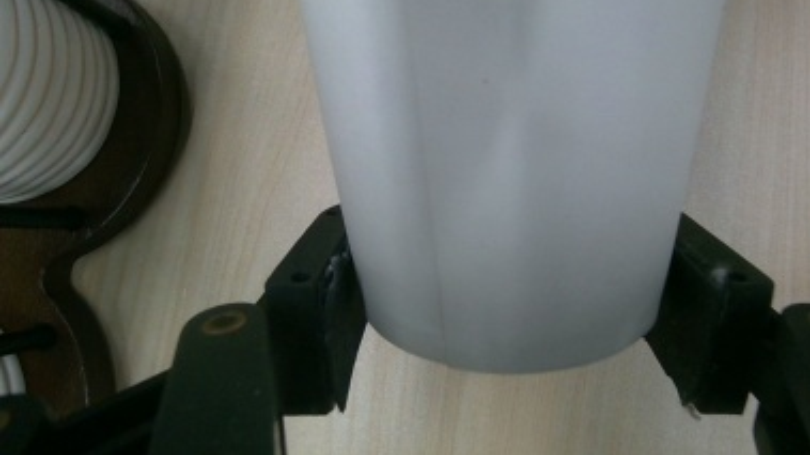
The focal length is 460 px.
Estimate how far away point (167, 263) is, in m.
0.16
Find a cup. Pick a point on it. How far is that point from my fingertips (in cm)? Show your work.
Where the fingertips would meet: pixel (495, 229), depth ≈ 11.2 cm
Cup: pixel (503, 161), depth ≈ 5.5 cm
Ahead = object depth - fingertip depth = 5.5 - 11.2 = -5.7 cm
Right of the fingertips ≈ -0.5 cm
Down from the fingertips ≈ -1.1 cm
Straight-line distance = sqrt(ahead^2 + right^2 + down^2) = sqrt((-5.7)^2 + (-0.5)^2 + (-1.1)^2) = 5.8 cm
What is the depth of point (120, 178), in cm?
15.0
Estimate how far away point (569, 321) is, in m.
0.07
